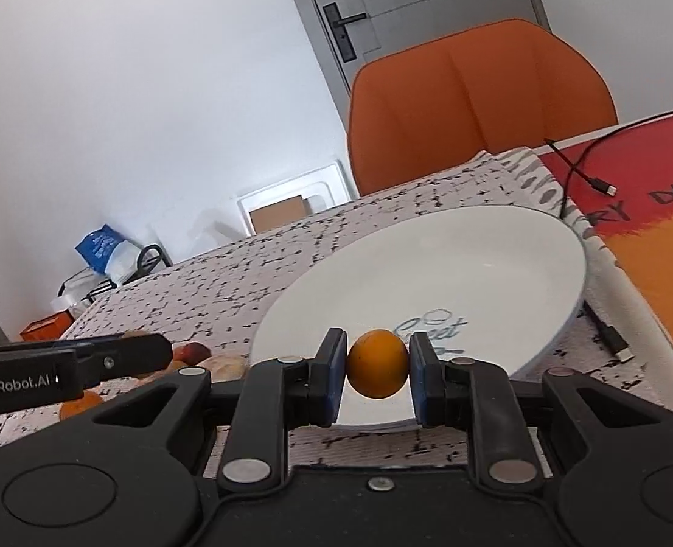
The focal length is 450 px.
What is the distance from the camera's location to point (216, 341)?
0.381 meters

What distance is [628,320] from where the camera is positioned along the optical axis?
200 millimetres

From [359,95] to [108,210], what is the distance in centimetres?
170.8

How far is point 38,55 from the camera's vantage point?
64.76 inches

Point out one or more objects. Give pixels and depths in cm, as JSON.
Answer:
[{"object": "plate", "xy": [490, 256], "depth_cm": 29.6}]

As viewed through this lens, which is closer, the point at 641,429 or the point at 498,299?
the point at 641,429

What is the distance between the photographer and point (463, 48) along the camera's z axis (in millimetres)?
738

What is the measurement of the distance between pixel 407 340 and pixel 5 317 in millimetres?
3149

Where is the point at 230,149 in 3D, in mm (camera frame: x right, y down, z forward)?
(-446, -502, 1798)

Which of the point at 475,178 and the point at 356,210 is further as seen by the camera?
the point at 356,210

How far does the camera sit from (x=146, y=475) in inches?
2.21

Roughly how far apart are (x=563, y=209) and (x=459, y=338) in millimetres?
150

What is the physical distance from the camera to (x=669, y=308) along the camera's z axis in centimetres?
20.6

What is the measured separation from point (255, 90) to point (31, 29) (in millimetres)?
1255

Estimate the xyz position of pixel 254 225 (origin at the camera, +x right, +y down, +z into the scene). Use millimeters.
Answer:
(-347, -197, 1879)

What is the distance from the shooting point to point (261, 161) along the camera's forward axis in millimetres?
1806

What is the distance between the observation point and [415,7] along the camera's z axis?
1447 millimetres

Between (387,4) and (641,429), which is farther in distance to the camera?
(387,4)
